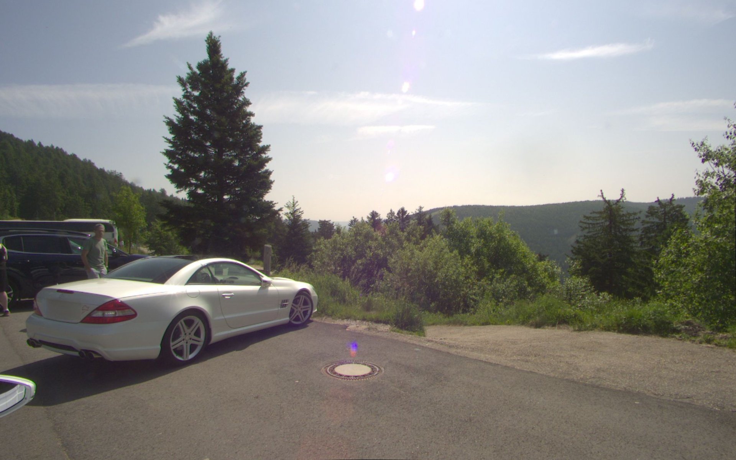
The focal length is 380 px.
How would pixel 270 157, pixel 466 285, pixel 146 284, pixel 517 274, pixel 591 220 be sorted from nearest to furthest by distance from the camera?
pixel 146 284
pixel 466 285
pixel 517 274
pixel 270 157
pixel 591 220

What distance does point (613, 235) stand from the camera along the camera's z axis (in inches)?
1992

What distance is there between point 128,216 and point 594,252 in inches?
2082

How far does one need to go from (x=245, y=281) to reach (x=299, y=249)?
24104mm

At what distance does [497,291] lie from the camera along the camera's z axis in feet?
47.7

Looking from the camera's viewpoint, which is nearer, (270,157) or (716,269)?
(716,269)

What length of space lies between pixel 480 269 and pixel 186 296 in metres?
14.6

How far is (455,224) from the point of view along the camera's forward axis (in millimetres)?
17260

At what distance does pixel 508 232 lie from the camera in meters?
17.0

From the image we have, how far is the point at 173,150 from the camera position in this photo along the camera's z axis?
19.2 meters

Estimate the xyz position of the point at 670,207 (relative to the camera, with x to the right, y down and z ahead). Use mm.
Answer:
(38675, -3622, 48195)

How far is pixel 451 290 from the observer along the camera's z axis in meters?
14.3

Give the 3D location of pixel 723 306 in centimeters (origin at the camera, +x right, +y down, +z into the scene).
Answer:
(1008, 190, 1068)

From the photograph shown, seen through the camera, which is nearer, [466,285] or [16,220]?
[466,285]

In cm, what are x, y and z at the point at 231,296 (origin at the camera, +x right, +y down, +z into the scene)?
(-197, 82, 539)

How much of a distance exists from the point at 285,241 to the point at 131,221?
10814 mm

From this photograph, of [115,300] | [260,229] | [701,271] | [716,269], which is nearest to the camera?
[115,300]

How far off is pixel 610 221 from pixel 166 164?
55.4 meters

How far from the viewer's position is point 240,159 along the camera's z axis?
18.8 metres

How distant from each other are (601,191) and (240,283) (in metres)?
58.4

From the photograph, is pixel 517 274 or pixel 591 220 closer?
pixel 517 274

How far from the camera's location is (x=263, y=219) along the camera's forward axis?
20182mm

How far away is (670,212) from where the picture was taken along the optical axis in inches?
1885
